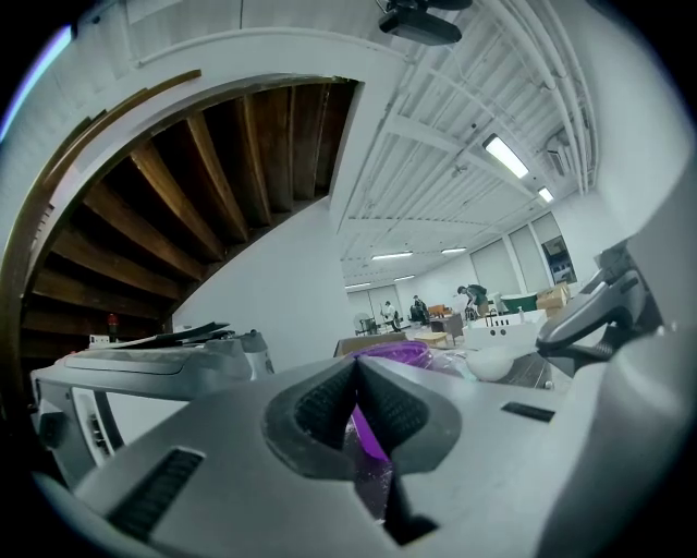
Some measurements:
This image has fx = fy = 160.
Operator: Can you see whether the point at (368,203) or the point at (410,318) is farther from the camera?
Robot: The point at (410,318).
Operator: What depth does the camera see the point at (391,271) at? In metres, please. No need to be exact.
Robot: 4.8 m from the camera.
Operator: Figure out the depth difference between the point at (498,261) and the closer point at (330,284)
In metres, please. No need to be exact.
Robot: Around 2.7 m, I think.
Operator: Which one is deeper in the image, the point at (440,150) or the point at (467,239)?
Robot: That's the point at (467,239).
